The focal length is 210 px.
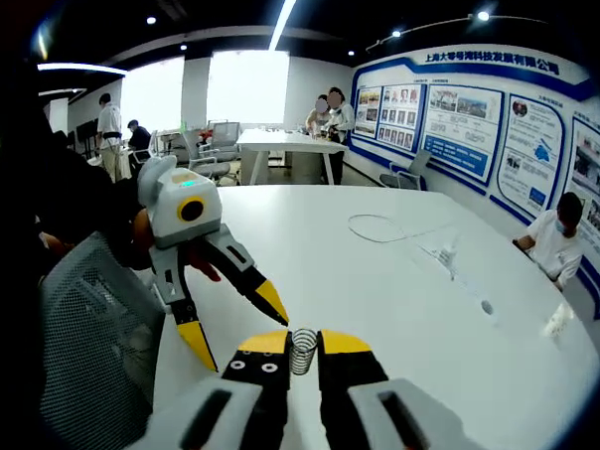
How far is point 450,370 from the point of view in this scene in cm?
18.9

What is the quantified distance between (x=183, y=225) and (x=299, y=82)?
487.1 cm

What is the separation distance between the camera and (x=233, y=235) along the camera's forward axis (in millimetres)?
463

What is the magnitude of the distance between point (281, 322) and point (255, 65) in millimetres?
4955

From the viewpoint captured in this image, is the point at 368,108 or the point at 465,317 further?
the point at 368,108

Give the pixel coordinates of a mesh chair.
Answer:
(94, 336)

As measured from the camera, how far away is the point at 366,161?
3.96 metres

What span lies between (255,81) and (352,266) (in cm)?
468.9

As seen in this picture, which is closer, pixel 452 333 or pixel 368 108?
pixel 452 333

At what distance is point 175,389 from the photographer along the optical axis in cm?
15.8

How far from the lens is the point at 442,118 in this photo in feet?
6.33

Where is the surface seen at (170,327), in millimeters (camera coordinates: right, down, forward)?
(-192, 148, 237)

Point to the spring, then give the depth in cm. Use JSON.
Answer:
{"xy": [302, 350], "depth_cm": 10.8}

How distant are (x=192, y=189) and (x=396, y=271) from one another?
39.5 cm

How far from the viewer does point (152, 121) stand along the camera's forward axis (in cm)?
340.0

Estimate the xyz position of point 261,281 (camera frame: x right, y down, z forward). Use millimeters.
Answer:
(-39, 57, 203)

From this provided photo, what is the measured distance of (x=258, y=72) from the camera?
358.2 centimetres

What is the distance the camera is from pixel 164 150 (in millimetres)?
3637
